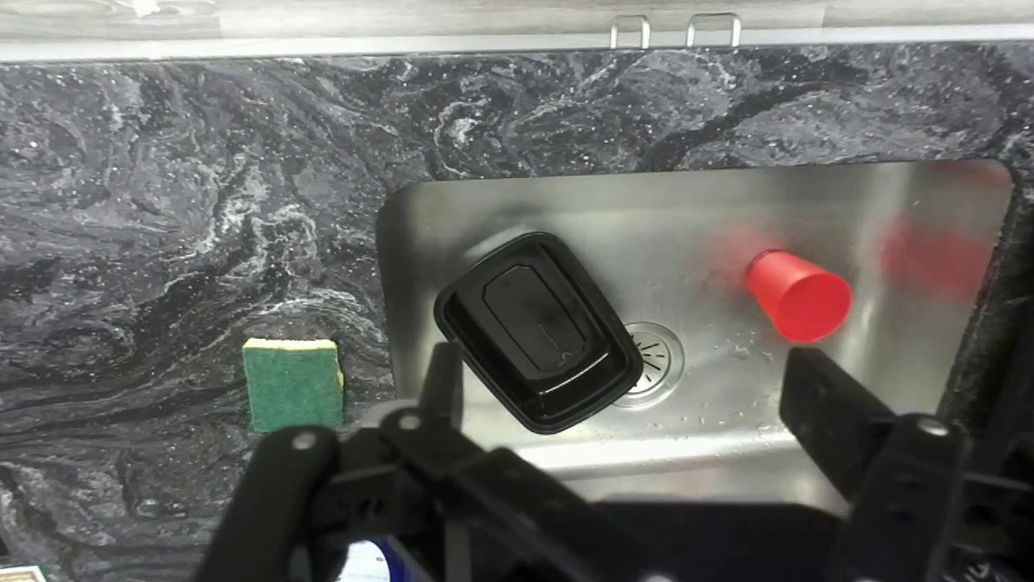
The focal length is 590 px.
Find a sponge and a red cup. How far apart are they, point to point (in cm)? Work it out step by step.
Sponge: at (292, 387), depth ≈ 47.3 cm
Red cup: at (800, 299), depth ≈ 56.0 cm
Offset in the image plane ≈ 45.3 cm
Depth offset = 56.0 − 47.3 = 8.7 cm
Distance = √(offset in the image plane² + depth offset²) = √(45.3² + 8.7²) = 46.1 cm
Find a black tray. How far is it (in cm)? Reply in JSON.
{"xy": [538, 331], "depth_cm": 64.4}
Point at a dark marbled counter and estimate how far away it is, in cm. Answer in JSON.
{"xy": [153, 211], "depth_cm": 41.9}
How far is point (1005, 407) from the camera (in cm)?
54.1
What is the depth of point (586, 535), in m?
0.077
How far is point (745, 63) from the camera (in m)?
0.410
